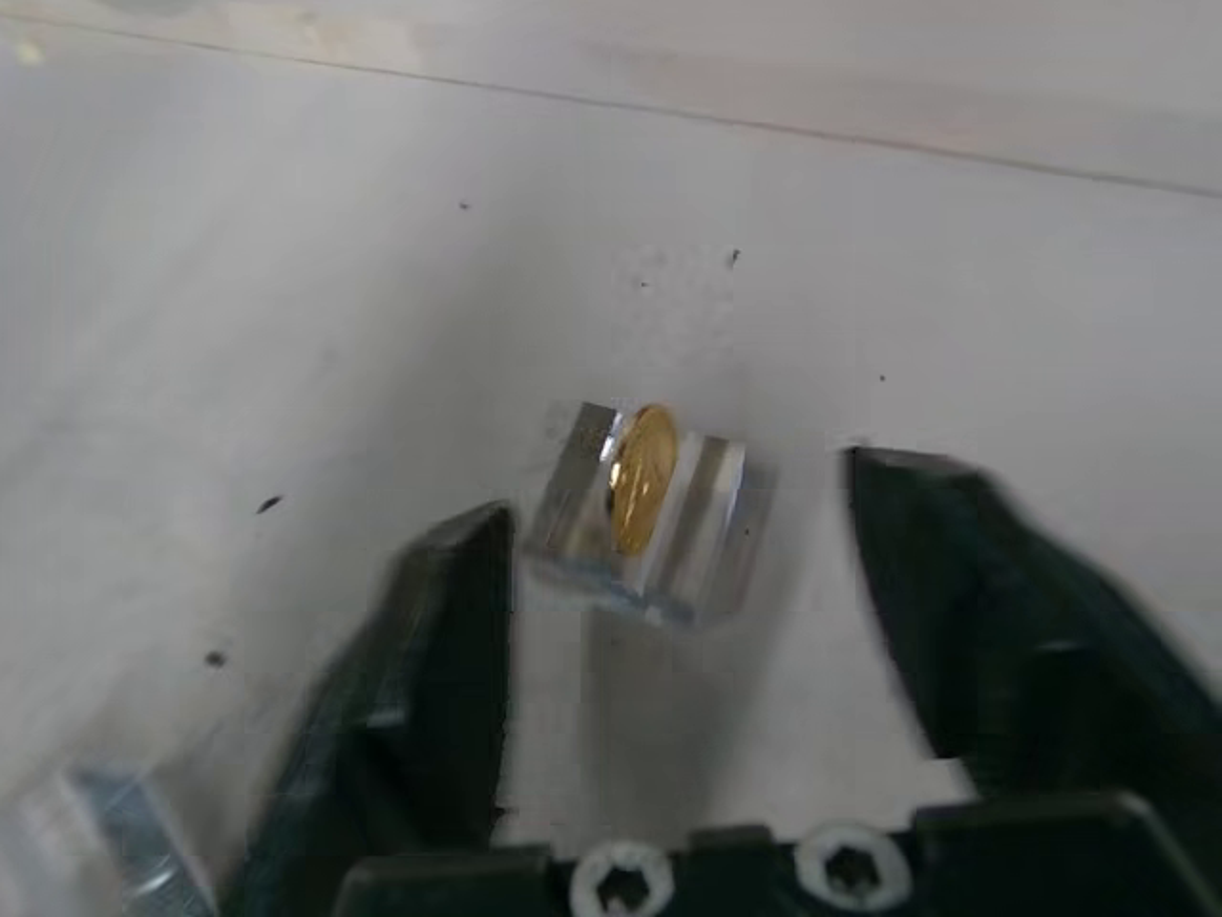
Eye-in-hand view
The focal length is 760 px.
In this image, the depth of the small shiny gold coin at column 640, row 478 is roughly 11.9 cm.
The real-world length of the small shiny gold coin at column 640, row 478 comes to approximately 2.5 cm.
